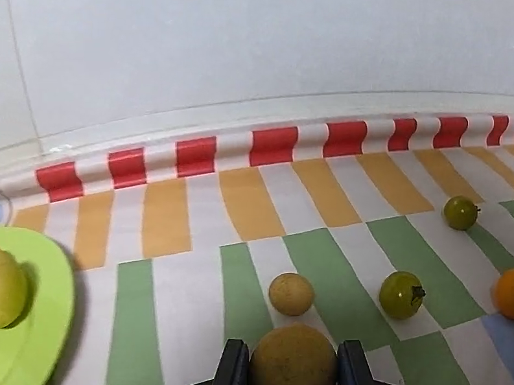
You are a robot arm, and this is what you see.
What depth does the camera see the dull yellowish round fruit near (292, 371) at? about 0.109 meters
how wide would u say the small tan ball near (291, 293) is about 0.027 meters
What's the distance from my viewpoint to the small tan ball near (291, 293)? about 0.237 meters
